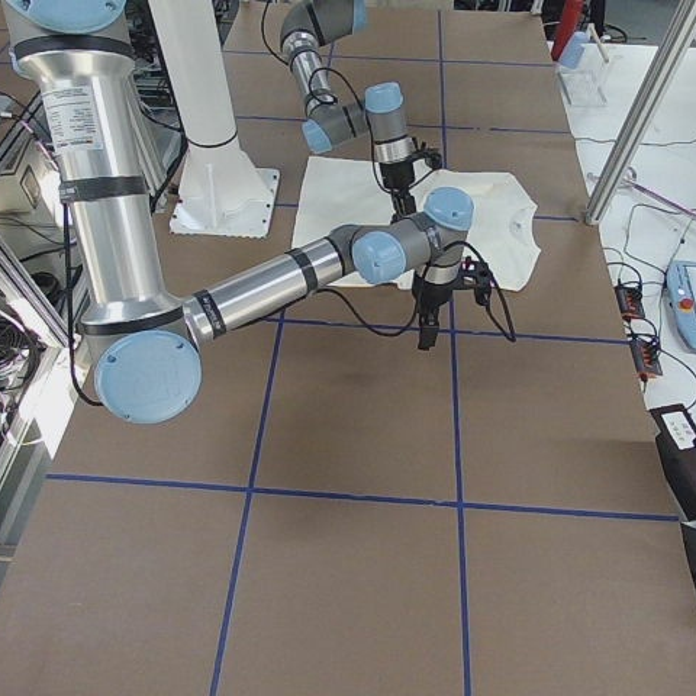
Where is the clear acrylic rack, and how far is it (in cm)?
(586, 84), 197.6 cm
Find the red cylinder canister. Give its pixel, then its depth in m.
(569, 21), 2.007 m
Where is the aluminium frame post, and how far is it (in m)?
(685, 23), 1.016 m
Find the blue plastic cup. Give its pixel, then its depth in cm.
(570, 57), 197.8 cm
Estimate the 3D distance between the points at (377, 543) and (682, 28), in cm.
112.6
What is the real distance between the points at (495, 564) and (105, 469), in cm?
75.2
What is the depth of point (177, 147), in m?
1.36
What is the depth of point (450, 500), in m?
1.00
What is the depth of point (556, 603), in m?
0.91
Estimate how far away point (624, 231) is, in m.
1.57
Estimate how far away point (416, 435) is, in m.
1.08
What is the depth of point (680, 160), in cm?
176.9
